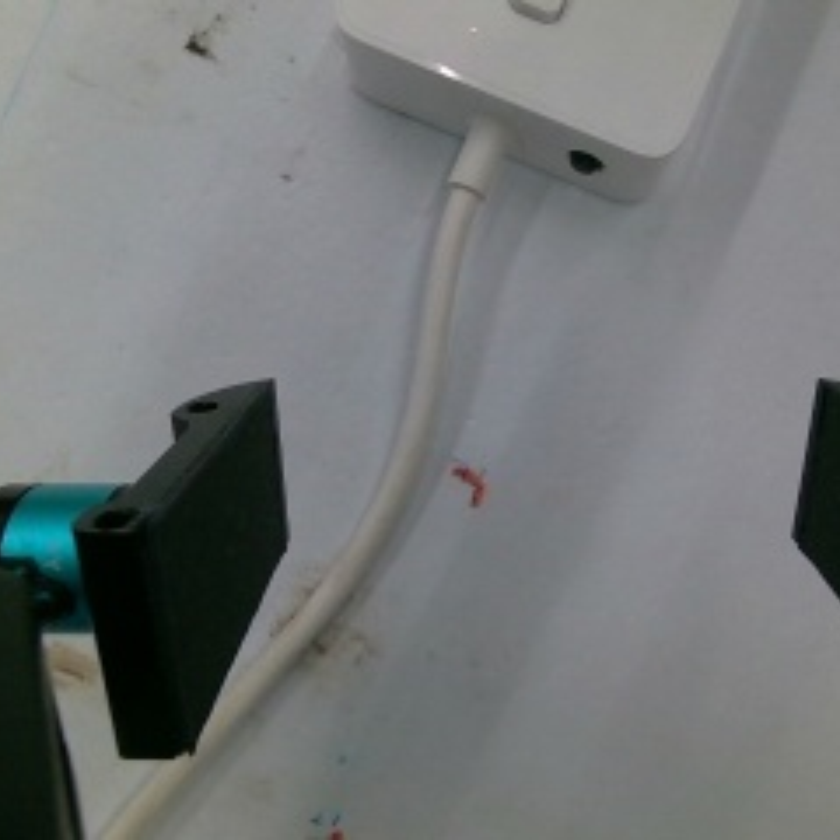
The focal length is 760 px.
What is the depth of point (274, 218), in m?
0.198
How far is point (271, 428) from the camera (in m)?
0.115
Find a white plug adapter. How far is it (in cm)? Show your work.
Pixel: (586, 71)
Opposite edges: (372, 99), (701, 99)
Size in pixels = 701 − 372 = 329 px
Real size ≈ 8.1 cm
Distance = focal length × real size / size in pixels = 760 × 8.1 / 329 = 18.7 cm
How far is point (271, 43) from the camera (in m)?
0.201
